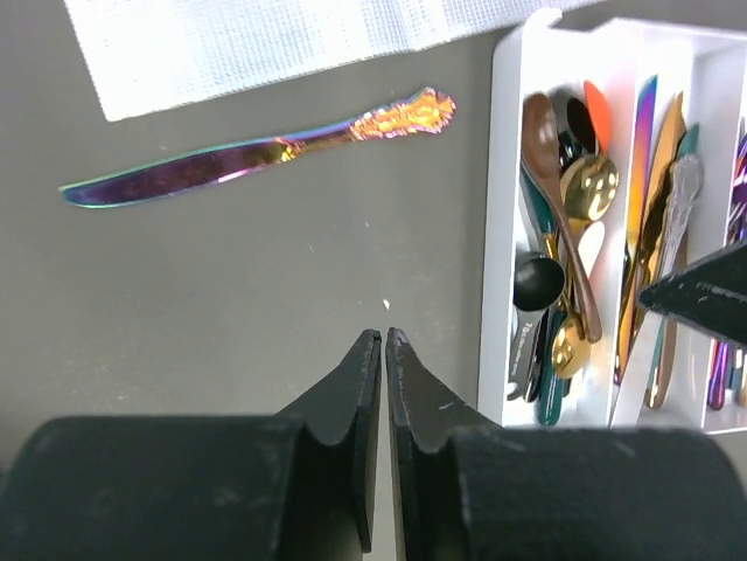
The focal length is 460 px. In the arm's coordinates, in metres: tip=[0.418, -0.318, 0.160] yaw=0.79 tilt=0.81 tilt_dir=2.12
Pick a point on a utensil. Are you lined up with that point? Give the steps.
Utensil: at (426, 111)
Where the gripper would land if it went straight down: (331, 293)
Gap right in the picture ≈ 0.059 m
Gap up in the picture ≈ 0.111 m
Picture right, in the arm's axes = (cos(yaw), sin(yaw)) = (cos(0.79), sin(0.79)) = (0.704, 0.710)
Picture up, in the arm's axes = (-sin(yaw), cos(yaw)) = (-0.710, 0.704)
Move = gap right × picture right + gap up × picture up = 0.059 × (0.704, 0.710) + 0.111 × (-0.710, 0.704) = (-0.037, 0.120) m
Target = tip + move = (0.418, -0.318) + (-0.037, 0.120) = (0.381, -0.198) m
Distance to move = √((-0.037)² + 0.120²) = 0.126 m
Lined up (within 0.02 m)? 0.126 ≥ 0.02, so no
